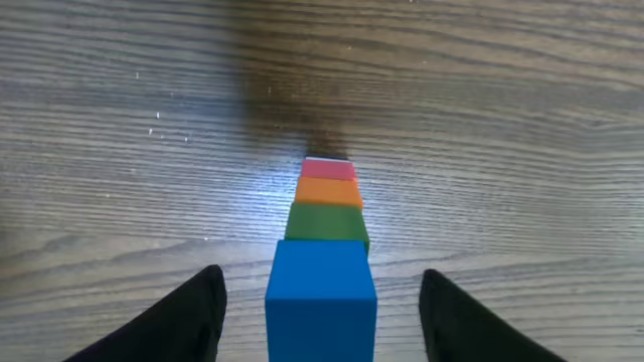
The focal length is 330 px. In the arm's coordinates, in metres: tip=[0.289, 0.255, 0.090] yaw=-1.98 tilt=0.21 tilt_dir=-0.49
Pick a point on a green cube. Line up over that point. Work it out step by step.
Green cube: at (326, 221)
Spot straight below the gripper: (321, 285)
Error right in the picture ≈ 0.001 m
Error up in the picture ≈ 0.015 m
Picture right, in the arm's axes = (cos(yaw), sin(yaw)) = (cos(-1.98), sin(-1.98)) = (-0.398, -0.917)
Picture up, in the arm's axes = (-sin(yaw), cos(yaw)) = (0.917, -0.398)
Move = error right × picture right + error up × picture up = 0.001 × (-0.398, -0.917) + 0.015 × (0.917, -0.398) = (0.013, -0.007) m
Target = tip + move = (0.289, 0.255) + (0.013, -0.007) = (0.302, 0.248) m
Length of the move = √(0.013² + (-0.007)²) = 0.015 m
Lined up already (within 0.02 m)? 0.015 < 0.02, so yes
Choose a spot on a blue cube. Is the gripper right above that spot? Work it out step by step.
Blue cube: at (321, 308)
Spot straight below the gripper: (321, 285)
Error right in the picture ≈ -0.001 m
Error up in the picture ≈ 0.009 m, after correcting for the viewing angle (in raw pixels, the point is below the landing spot)
Picture right, in the arm's axes = (cos(yaw), sin(yaw)) = (cos(-1.98), sin(-1.98)) = (-0.398, -0.917)
Picture up, in the arm's axes = (-sin(yaw), cos(yaw)) = (0.917, -0.398)
Move = error right × picture right + error up × picture up = -0.001 × (-0.398, -0.917) + 0.009 × (0.917, -0.398) = (0.009, -0.003) m
Target = tip + move = (0.289, 0.255) + (0.009, -0.003) = (0.298, 0.252) m
Length of the move = √(0.009² + (-0.003)²) = 0.009 m
Lined up (within 0.02 m)? 0.009 < 0.02, so yes
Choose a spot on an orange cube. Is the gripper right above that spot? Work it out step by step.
Orange cube: at (329, 189)
Spot straight below the gripper: (321, 285)
Error right in the picture ≈ 0.003 m
Error up in the picture ≈ 0.019 m
Picture right, in the arm's axes = (cos(yaw), sin(yaw)) = (cos(-1.98), sin(-1.98)) = (-0.398, -0.917)
Picture up, in the arm's axes = (-sin(yaw), cos(yaw)) = (0.917, -0.398)
Move = error right × picture right + error up × picture up = 0.003 × (-0.398, -0.917) + 0.019 × (0.917, -0.398) = (0.016, -0.010) m
Target = tip + move = (0.289, 0.255) + (0.016, -0.010) = (0.305, 0.245) m
Length of the move = √(0.016² + (-0.010)²) = 0.019 m
Lined up (within 0.02 m)? 0.019 < 0.02, so yes
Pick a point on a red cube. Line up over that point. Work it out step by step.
Red cube: at (329, 168)
Spot straight below the gripper: (321, 285)
Error right in the picture ≈ 0.004 m
Error up in the picture ≈ 0.020 m
Picture right, in the arm's axes = (cos(yaw), sin(yaw)) = (cos(-1.98), sin(-1.98)) = (-0.398, -0.917)
Picture up, in the arm's axes = (-sin(yaw), cos(yaw)) = (0.917, -0.398)
Move = error right × picture right + error up × picture up = 0.004 × (-0.398, -0.917) + 0.020 × (0.917, -0.398) = (0.017, -0.012) m
Target = tip + move = (0.289, 0.255) + (0.017, -0.012) = (0.306, 0.243) m
Length of the move = √(0.017² + (-0.012)²) = 0.021 m
Lined up already (within 0.02 m)? 0.021 ≥ 0.02, so no
